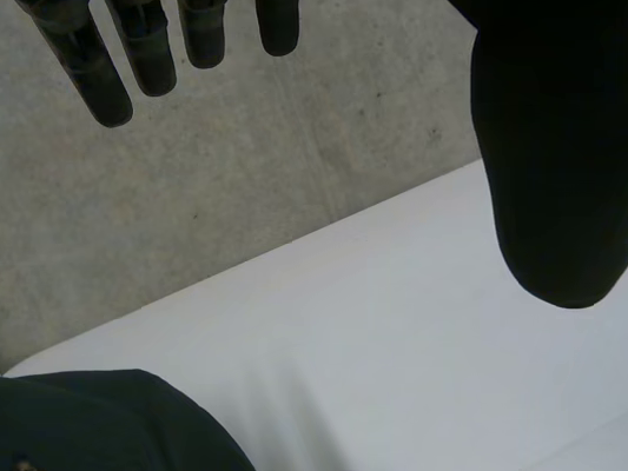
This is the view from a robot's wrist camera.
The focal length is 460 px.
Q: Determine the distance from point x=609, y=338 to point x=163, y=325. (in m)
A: 0.498 m.
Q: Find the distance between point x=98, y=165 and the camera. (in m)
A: 0.652 m.
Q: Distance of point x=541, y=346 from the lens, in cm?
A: 32.9 cm.
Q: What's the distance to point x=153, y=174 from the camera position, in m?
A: 0.677 m.
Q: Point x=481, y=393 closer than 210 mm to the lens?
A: No.
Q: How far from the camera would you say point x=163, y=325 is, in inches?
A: 24.0 in.
